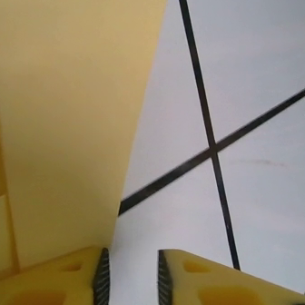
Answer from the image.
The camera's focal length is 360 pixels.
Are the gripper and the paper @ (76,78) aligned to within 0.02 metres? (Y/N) N
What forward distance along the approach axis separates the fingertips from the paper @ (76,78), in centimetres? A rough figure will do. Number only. 1
